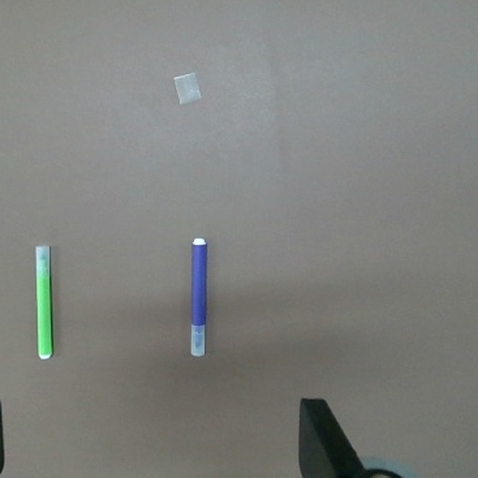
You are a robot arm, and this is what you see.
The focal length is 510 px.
If the box drawn around the purple pen @ (198, 248) is expanded until it covers the green pen @ (42, 253) too, which vertical edge of the box stays where it was, the left or right one? Answer: Right.
If the green pen @ (42, 253) were nudged slightly to the right in the image, would the gap between it and the purple pen @ (198, 248) in the photo shrink? Answer: Yes.
